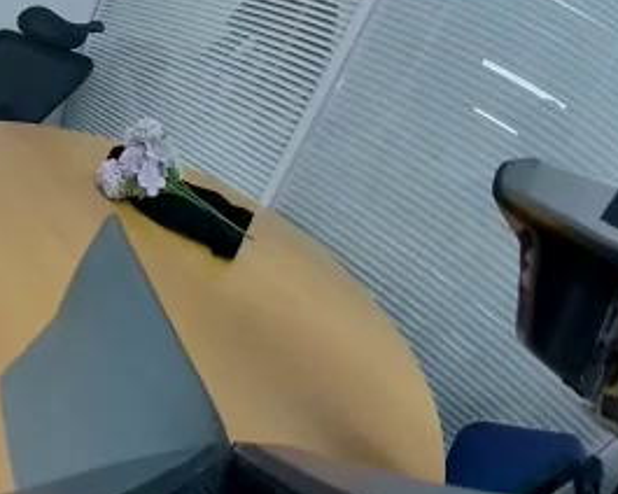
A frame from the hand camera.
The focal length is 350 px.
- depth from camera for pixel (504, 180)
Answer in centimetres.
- 18.7 centimetres
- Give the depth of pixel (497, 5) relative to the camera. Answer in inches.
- 28.6 inches
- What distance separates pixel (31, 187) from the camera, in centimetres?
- 41.6 centimetres
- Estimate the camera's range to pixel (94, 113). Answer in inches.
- 48.1 inches
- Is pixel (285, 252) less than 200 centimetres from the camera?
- Yes
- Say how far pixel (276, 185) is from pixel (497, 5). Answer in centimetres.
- 71.4 centimetres
